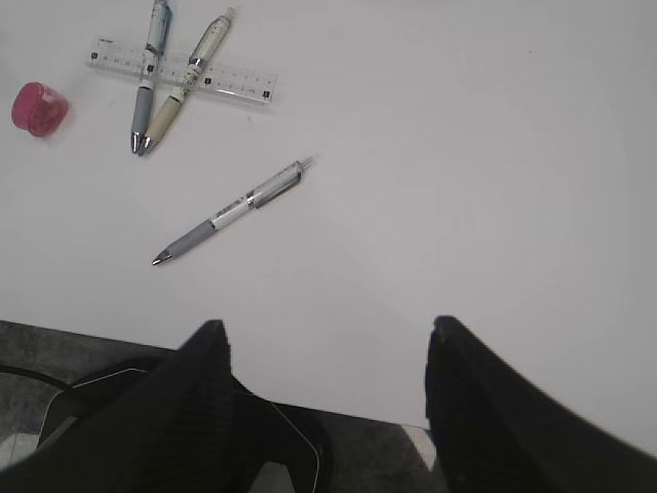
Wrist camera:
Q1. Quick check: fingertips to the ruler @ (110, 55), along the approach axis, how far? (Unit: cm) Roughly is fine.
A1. The ruler @ (110, 55): 35 centimetres.

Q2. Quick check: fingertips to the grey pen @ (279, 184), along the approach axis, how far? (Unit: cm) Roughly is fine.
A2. The grey pen @ (279, 184): 28 centimetres.

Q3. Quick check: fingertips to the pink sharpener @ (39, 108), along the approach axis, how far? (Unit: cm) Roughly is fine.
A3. The pink sharpener @ (39, 108): 31 centimetres.

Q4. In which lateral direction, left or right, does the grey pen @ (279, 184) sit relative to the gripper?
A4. Going by the photo, left.

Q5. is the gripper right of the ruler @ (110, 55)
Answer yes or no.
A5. Yes

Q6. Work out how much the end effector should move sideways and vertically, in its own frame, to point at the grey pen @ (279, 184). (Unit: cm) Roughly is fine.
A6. You'd move 3 centimetres left and 6 centimetres down.

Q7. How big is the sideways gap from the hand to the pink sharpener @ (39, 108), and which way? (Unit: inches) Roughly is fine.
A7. Roughly 9 inches left.

